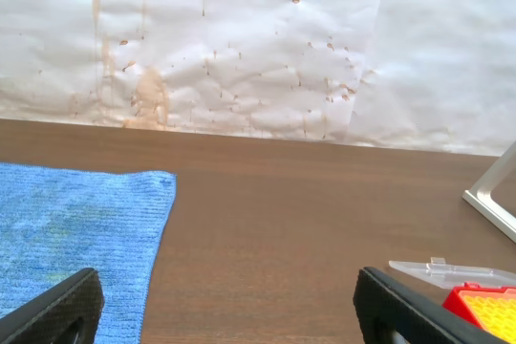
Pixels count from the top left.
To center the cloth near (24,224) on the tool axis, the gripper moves 9 inches left and 5 inches down.
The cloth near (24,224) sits 13 inches from the gripper's fingertips.
